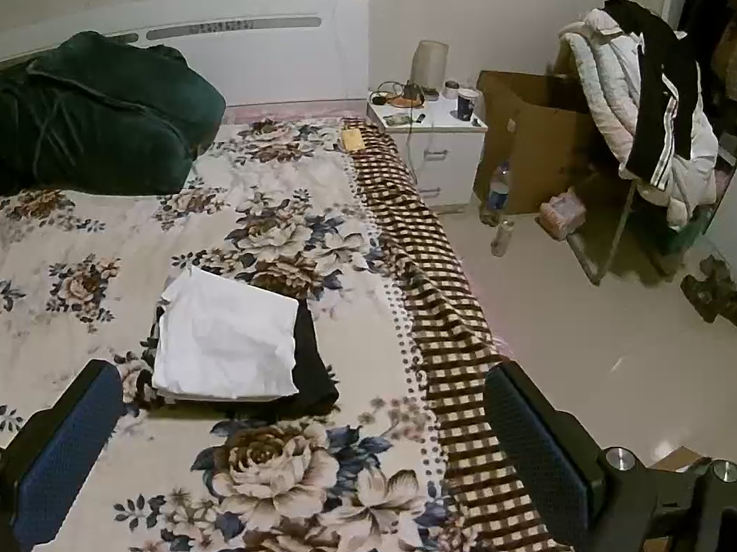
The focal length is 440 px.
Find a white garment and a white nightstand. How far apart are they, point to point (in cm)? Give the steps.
White garment: at (227, 344), depth ≈ 67.7 cm
White nightstand: at (440, 152), depth ≈ 170.1 cm
Gap across the image ≈ 86.2 cm
Depth gap = 170.1 - 67.7 = 102.4 cm
Straight-line distance = √(gap across the image² + depth gap²) = √(86.2² + 102.4²) = 133.9 cm
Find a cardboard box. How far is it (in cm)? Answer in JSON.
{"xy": [543, 129], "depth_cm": 160.7}
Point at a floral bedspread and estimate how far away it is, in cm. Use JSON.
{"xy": [215, 546], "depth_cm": 50.6}
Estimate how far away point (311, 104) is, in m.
1.70
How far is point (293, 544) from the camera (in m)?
0.52
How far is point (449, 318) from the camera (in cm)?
80.5
